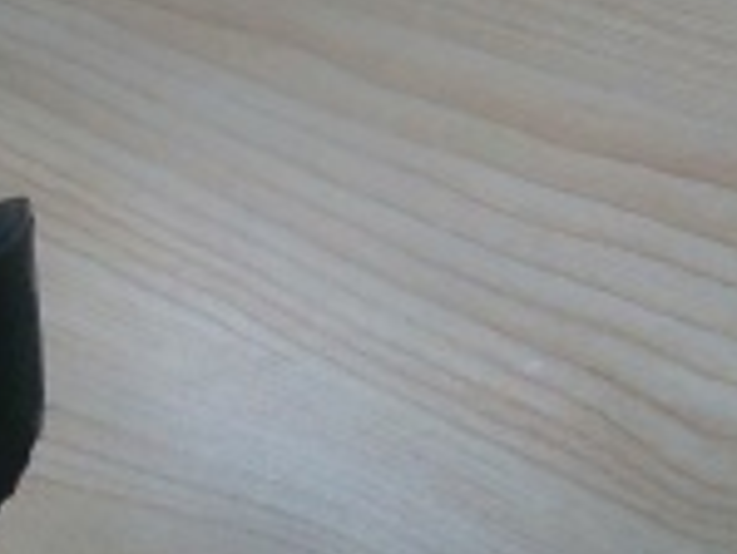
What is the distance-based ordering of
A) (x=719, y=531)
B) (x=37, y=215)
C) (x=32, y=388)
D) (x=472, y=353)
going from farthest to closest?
1. (x=37, y=215)
2. (x=472, y=353)
3. (x=719, y=531)
4. (x=32, y=388)

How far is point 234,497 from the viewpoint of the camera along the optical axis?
15.7 centimetres

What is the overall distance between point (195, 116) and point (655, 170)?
8.9 centimetres

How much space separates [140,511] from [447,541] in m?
0.044

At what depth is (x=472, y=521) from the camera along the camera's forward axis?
15.4 centimetres

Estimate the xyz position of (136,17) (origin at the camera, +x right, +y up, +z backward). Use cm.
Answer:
(-5.2, 5.8, -23.5)

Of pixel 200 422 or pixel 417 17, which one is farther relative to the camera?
pixel 417 17

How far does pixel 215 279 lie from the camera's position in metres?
0.185

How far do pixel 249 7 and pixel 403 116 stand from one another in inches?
2.00

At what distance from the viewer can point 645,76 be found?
0.711 ft

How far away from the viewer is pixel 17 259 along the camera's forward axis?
93 millimetres

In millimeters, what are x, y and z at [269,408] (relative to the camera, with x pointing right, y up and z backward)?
(-15, -20, -167)

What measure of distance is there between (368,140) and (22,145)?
0.223 feet

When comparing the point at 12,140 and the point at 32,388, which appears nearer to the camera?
the point at 32,388

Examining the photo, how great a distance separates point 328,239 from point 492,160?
36 mm

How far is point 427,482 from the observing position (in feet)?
0.519

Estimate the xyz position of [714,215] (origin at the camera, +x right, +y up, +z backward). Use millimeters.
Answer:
(61, 11, -191)

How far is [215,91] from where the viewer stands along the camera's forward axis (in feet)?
0.716

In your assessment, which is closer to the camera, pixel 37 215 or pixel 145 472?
pixel 145 472

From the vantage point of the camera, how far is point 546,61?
8.67 inches

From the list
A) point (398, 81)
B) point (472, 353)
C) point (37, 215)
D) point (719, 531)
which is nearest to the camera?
point (719, 531)

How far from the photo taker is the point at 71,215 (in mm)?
196

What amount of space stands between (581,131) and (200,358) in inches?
3.38
